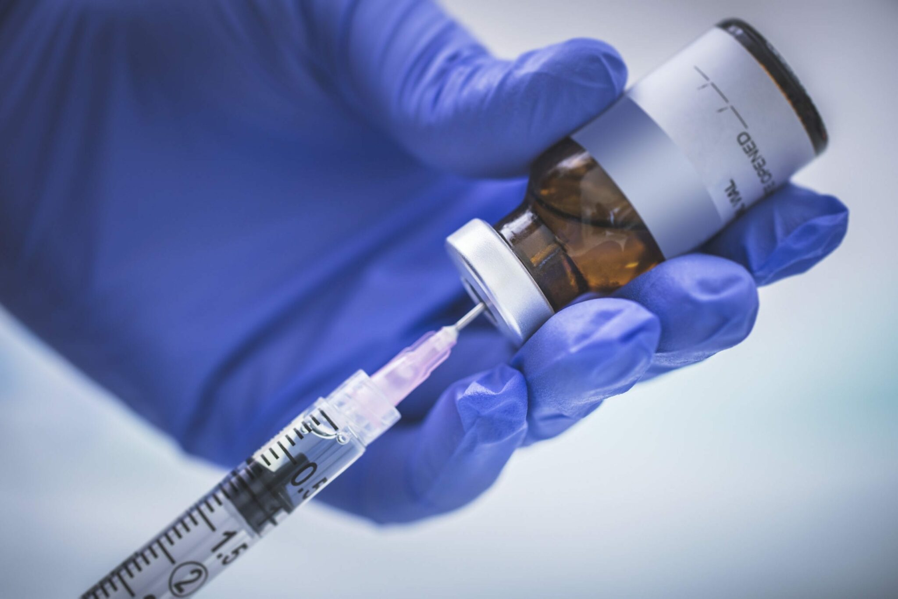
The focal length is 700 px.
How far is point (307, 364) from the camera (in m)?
0.152
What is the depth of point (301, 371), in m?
0.151
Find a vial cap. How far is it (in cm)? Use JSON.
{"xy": [498, 280], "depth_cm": 10.5}
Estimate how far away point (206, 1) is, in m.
0.137
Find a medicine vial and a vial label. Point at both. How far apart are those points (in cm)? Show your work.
Medicine vial: at (643, 180), depth ≈ 10.4 cm
Vial label: at (700, 141), depth ≈ 10.4 cm
Gap in the image plane ≈ 1.0 cm
Depth gap = 10.4 − 10.4 = 0.0 cm
Distance = √(gap in the image plane² + depth gap²) = √(1.0² + 0.0²) = 1.0 cm
